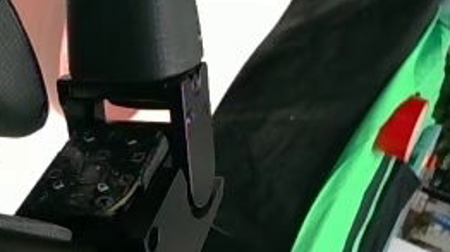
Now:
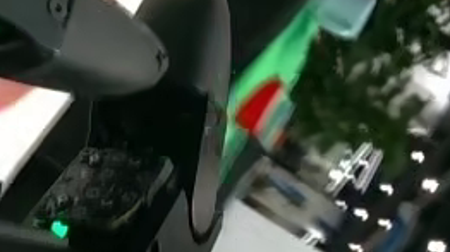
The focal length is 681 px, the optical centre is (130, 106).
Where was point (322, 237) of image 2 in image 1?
out of view
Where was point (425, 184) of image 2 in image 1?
out of view
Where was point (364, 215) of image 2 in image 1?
out of view
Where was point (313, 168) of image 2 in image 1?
out of view
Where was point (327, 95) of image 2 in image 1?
out of view
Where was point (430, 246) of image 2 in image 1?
out of view
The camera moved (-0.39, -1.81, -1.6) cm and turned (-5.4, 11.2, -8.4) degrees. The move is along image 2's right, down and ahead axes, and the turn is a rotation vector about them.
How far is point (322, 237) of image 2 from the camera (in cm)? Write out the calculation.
In image 1: out of view, so can't triangulate
Estimated depth ≈ 456.5 cm
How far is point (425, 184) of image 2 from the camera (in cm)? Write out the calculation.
In image 1: out of view, so can't triangulate
Estimated depth ≈ 442.2 cm
